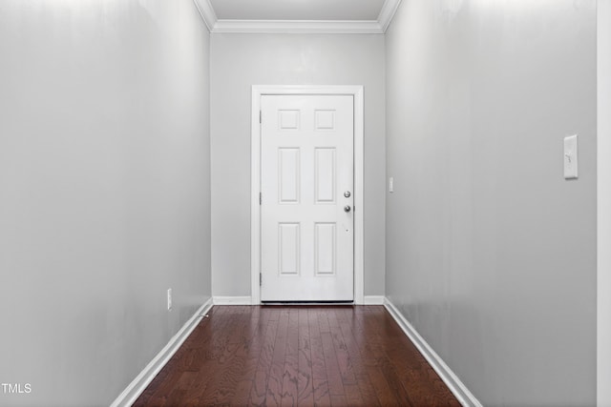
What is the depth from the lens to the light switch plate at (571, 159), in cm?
143.3
